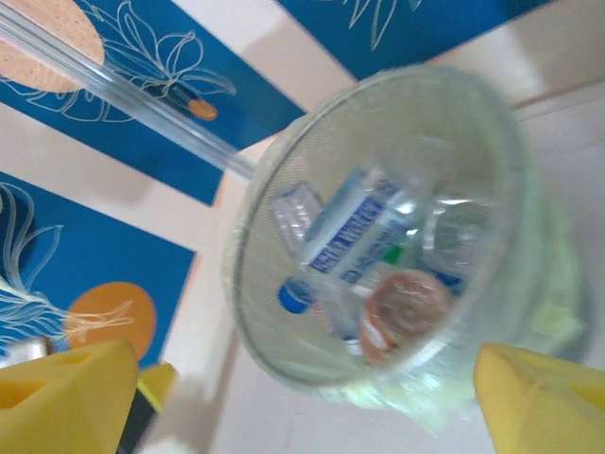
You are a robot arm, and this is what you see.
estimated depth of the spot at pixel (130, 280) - 716 millimetres
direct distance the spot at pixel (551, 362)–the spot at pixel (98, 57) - 796 millimetres
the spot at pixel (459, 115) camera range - 275 millimetres
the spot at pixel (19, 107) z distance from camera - 624 millimetres
